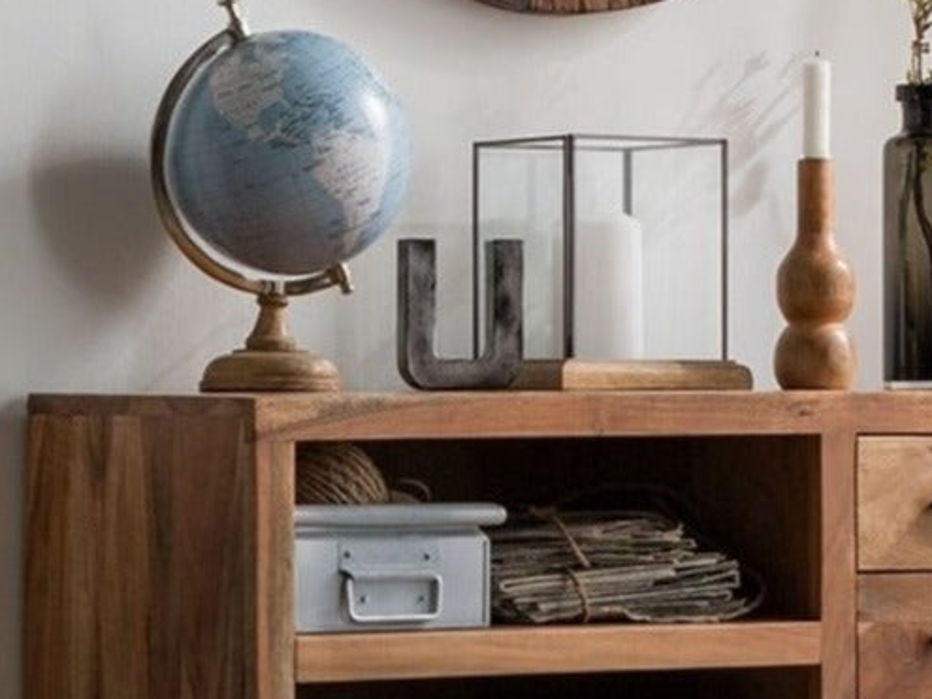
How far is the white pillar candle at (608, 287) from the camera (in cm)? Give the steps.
Opposite edges: (609, 213), (608, 360)
Real size ≈ 12.3 cm
Size in pixels = √((609 - 608)² + (360 - 213)²) = 147 px
Focal length ≈ 3550 px
Distance = focal length × real size / size in pixels = 3550 × 12.3 / 147 = 297.0 cm
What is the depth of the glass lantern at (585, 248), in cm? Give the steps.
Opposite edges: (470, 248), (731, 248)
Real size ≈ 21.9 cm
Size in pixels = 731 - 470 = 261 px
Distance = focal length × real size / size in pixels = 3550 × 21.9 / 261 = 297.9 cm
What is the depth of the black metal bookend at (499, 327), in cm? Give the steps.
Opposite edges: (432, 239), (432, 391)
Real size ≈ 12.7 cm
Size in pixels = 391 - 239 = 152 px
Distance = focal length × real size / size in pixels = 3550 × 12.7 / 152 = 296.6 cm
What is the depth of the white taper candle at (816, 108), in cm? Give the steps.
Opposite edges: (816, 57), (816, 159)
Real size ≈ 8.7 cm
Size in pixels = 159 - 57 = 102 px
Distance = focal length × real size / size in pixels = 3550 × 8.7 / 102 = 302.8 cm
